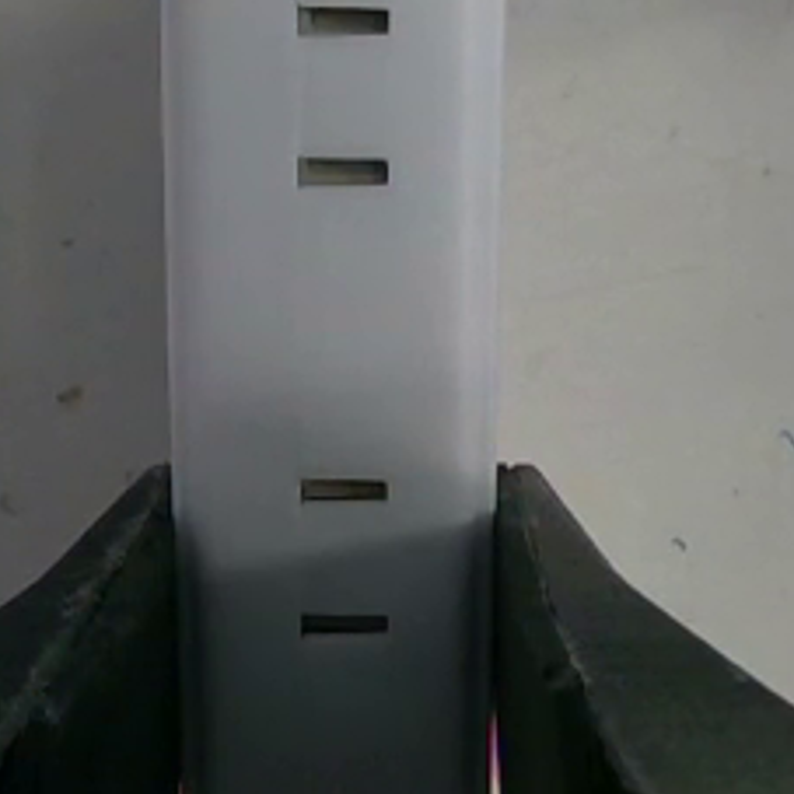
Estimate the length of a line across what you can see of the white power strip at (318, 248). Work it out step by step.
Physical size: about 2.8 cm
Opposite edges: (169, 248), (494, 248)
Apparent size = 494 - 169 = 325 px
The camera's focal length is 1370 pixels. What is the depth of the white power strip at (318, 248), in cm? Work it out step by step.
Distance = focal length * physical size / apparent size = 1370 * 2.8 / 325 = 11.8 cm
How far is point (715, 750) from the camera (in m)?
0.08
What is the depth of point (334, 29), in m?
0.12
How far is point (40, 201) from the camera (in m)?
0.17
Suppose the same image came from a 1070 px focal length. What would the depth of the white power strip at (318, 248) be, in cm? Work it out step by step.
Distance = focal length * physical size / apparent size = 1070 * 2.8 / 325 = 9.2 cm
